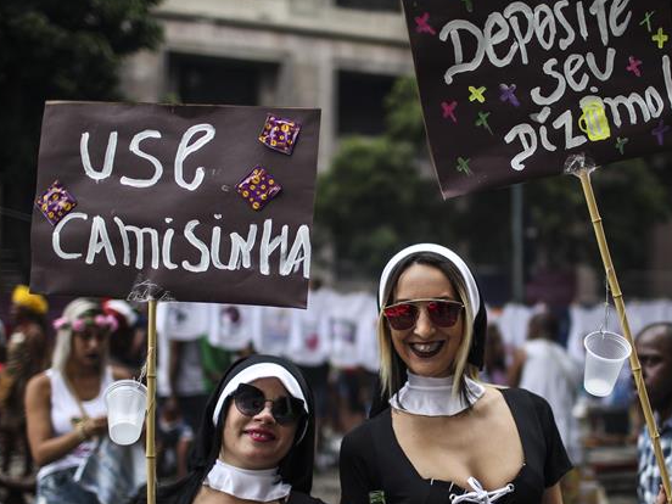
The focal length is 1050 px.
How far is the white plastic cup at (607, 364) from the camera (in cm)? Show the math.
Edge pixels: (605, 330), (605, 397)
Physical size ≈ 18.1 cm
Size in pixels = 397 - 330 = 67 px
Depth = focal length × physical size / size in pixels = 1050 × 18.1 / 67 = 283.7 cm
